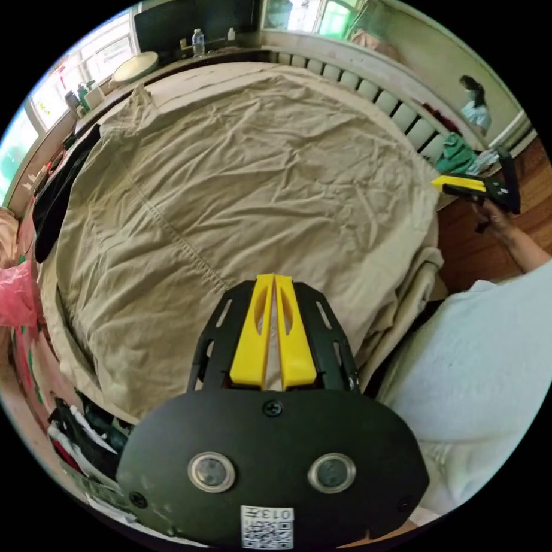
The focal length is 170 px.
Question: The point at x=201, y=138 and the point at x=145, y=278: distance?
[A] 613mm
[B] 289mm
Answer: B

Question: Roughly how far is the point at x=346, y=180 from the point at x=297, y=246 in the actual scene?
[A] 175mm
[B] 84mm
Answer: A

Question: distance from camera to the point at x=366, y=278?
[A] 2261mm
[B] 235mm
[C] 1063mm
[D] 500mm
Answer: B

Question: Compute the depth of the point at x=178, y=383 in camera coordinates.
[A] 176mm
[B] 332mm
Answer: A

